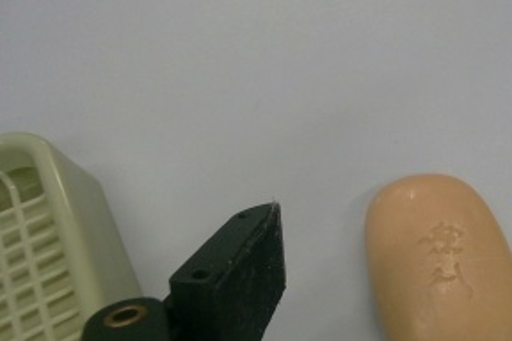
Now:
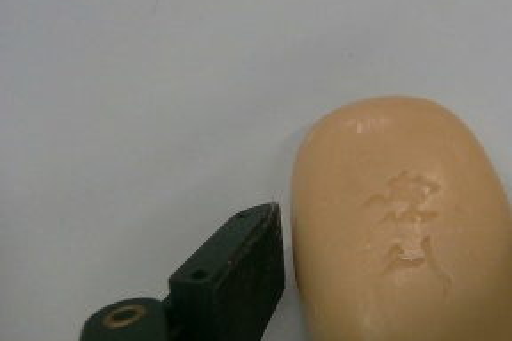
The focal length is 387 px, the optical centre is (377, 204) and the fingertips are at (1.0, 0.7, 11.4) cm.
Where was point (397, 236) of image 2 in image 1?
[439, 262]
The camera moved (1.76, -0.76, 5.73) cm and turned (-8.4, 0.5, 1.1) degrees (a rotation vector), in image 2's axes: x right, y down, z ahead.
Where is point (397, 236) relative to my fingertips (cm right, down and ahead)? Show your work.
Match in image 1: (439, 262)
Lens distortion: small
Without the rotation = (439, 262) rotated by (8.4, -0.5, -1.1) degrees = (435, 204)
Disparity in x = 435 - 397 = 38 px
Pixels from centre = 435 - 377 = 58 px
Depth = (focal length · move right - pixels from centre · move ahead) / disparity = (387 · 1.76 - 58 · 5.73) / 38 = (681.12 - 332.34) / 38 = 348.78 / 38 = 9.2 cm
Right of the camera = (x - centre x) · depth / focal length = (397 - 377) · 9.2 / 387 = 0.5 cm
Down from the camera = (y - centre y) · depth / focal length = (236 - 204) · 9.2 / 387 = 0.8 cm
From the fingertips = (right, down, depth) - fingertips = (0.5, 0.8, 9.2) - (1.0, 0.7, 11.4) = (-0.5, 0.1, -2.2) cm
Between the fingers? yes
